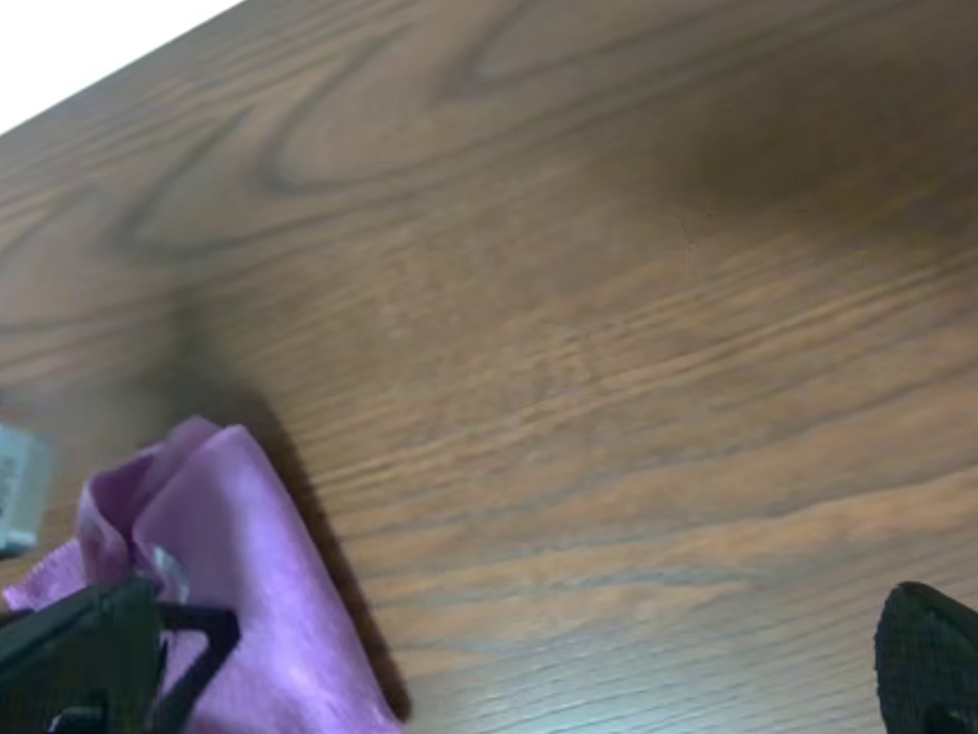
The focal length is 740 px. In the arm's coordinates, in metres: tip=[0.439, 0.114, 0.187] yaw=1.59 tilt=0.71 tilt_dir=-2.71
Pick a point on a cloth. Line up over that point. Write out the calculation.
Cloth: pixel (185, 516)
Where the gripper would land: (678, 564)
Gap right in the image: about -0.208 m
Gap up in the image: about 0.016 m
Image right, in the arm's axes = (cos(yaw), sin(yaw)) = (cos(1.59), sin(1.59)) = (-0.019, 1.000)
Image up, in the arm's axes = (-sin(yaw), cos(yaw)) = (-1.000, -0.019)
Move = gap right * image right + gap up * image up = -0.208 * (-0.019, 1.000) + 0.016 * (-1.000, -0.019) = (-0.012, -0.208) m
Target = tip + move = (0.439, 0.114) + (-0.012, -0.208) = (0.427, -0.094) m
Length of the move = sqrt((-0.012)^2 + (-0.208)^2) = 0.208 m
Already lined up (within 0.02 m)? 0.208 >= 0.02, so no
